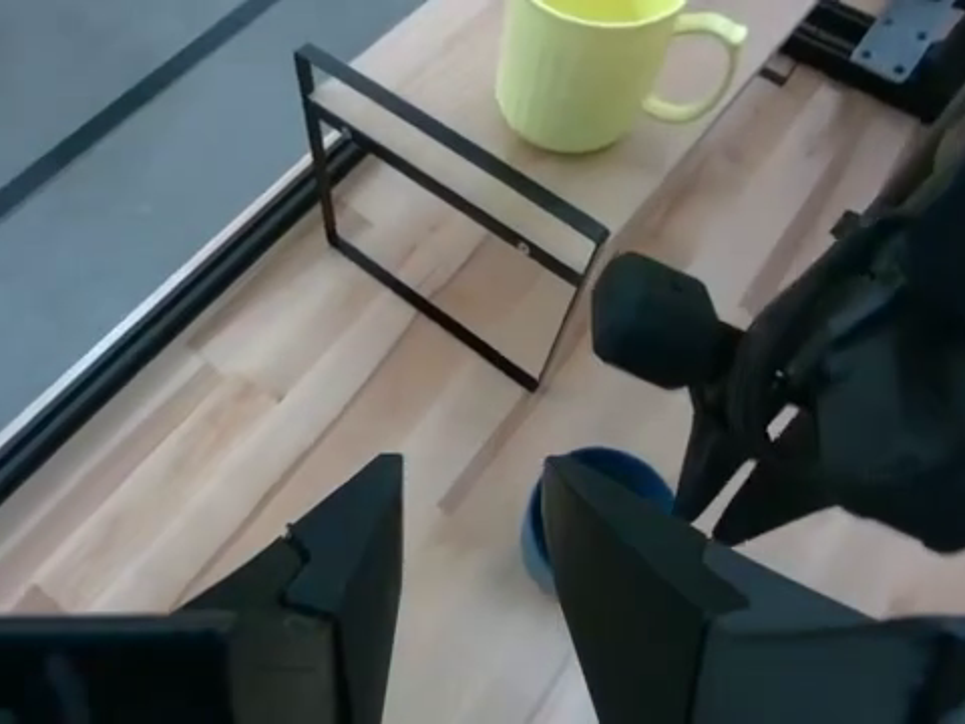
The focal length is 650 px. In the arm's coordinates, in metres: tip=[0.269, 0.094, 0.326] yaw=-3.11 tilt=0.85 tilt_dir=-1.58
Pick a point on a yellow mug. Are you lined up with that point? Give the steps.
Yellow mug: at (582, 51)
Going straight down, the gripper lands at: (412, 659)
Error right in the picture ≈ 0.070 m
Error up in the picture ≈ 0.237 m
Picture right, in the arm's axes = (cos(yaw), sin(yaw)) = (cos(-3.11), sin(-3.11)) = (-1.000, -0.032)
Picture up, in the arm's axes = (-sin(yaw), cos(yaw)) = (0.032, -1.000)
Move = error right × picture right + error up × picture up = 0.070 × (-1.000, -0.032) + 0.237 × (0.032, -1.000) = (-0.062, -0.239) m
Goal = tip + move = (0.269, 0.094) + (-0.062, -0.239) = (0.207, -0.145) m
Distance to move = √((-0.062)² + (-0.239)²) = 0.247 m
Lined up (within 0.02 m)? 0.247 ≥ 0.02, so no
